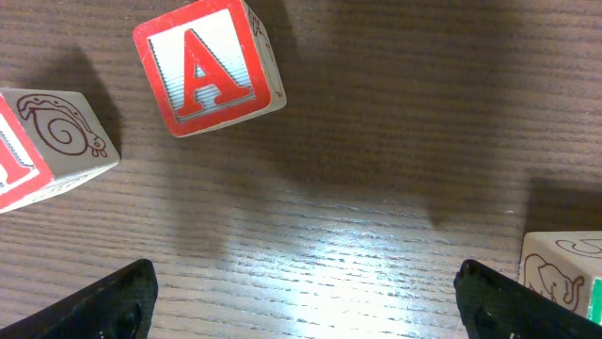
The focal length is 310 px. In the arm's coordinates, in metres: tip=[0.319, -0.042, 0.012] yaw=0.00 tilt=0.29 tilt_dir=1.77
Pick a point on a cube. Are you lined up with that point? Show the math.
Cube: pixel (561, 263)
Spot straight below the gripper: (304, 246)
Gap right in the image ~ 0.078 m
Gap up in the image ~ 0.007 m (as if seen from straight overhead; perspective puts the point's pixel below the landing spot)
Image right, in the arm's axes = (cos(yaw), sin(yaw)) = (cos(0.00), sin(0.00)) = (1.000, 0.000)
Image up, in the arm's axes = (-sin(yaw), cos(yaw)) = (0.000, 1.000)
Move = gap right * image right + gap up * image up = 0.078 * (1.000, 0.000) + 0.007 * (0.000, 1.000) = (0.078, 0.007) m
Goal = tip + move = (0.319, -0.042) + (0.078, 0.007) = (0.397, -0.035) m
Distance to move = sqrt(0.078**2 + 0.007**2) = 0.078 m
Lined up (within 0.02 m)? 0.078 >= 0.02, so no
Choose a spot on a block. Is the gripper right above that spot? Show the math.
Block: pixel (203, 46)
Spot straight below the gripper: (304, 246)
Gap right in the image ~ -0.025 m
Gap up in the image ~ 0.067 m
Image right, in the arm's axes = (cos(yaw), sin(yaw)) = (cos(0.00), sin(0.00)) = (1.000, 0.000)
Image up, in the arm's axes = (-sin(yaw), cos(yaw)) = (0.000, 1.000)
Move = gap right * image right + gap up * image up = -0.025 * (1.000, 0.000) + 0.067 * (0.000, 1.000) = (-0.025, 0.067) m
Goal = tip + move = (0.319, -0.042) + (-0.025, 0.067) = (0.294, 0.025) m
Distance to move = sqrt((-0.025)**2 + 0.067**2) = 0.072 m
Lined up (within 0.02 m)? 0.072 >= 0.02, so no
